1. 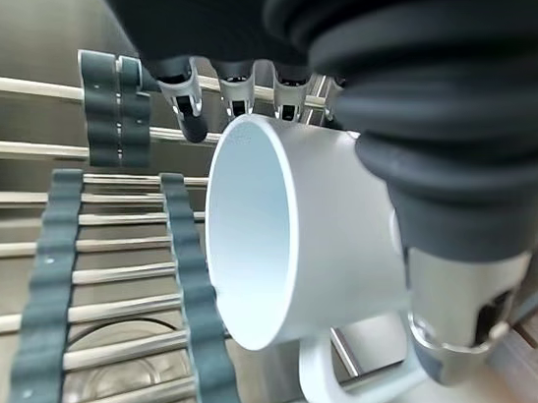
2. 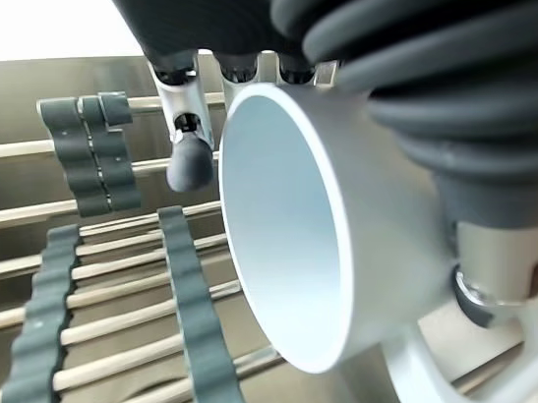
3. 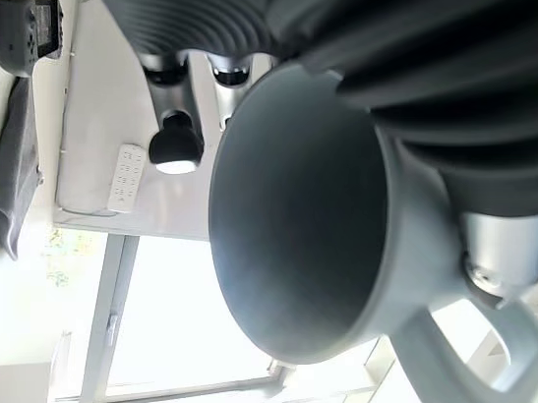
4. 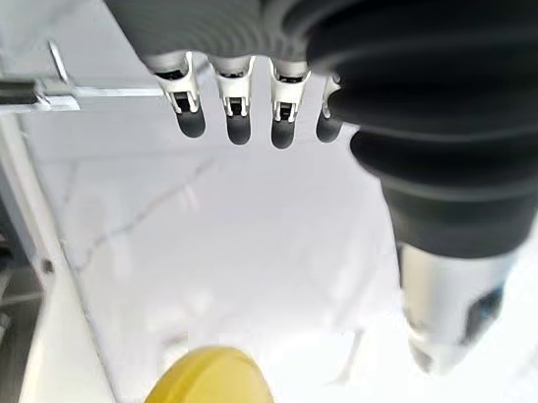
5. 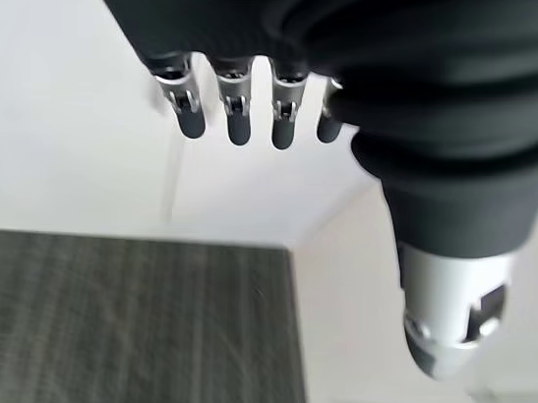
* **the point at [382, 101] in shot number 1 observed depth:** 2.0 in
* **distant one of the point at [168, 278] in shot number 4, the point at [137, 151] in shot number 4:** The point at [168, 278] in shot number 4
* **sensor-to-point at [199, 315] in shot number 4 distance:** 32.2 in
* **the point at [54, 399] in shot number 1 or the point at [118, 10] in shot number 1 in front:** The point at [118, 10] in shot number 1
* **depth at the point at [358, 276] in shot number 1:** 3.9 in
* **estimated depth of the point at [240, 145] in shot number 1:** 5.2 in
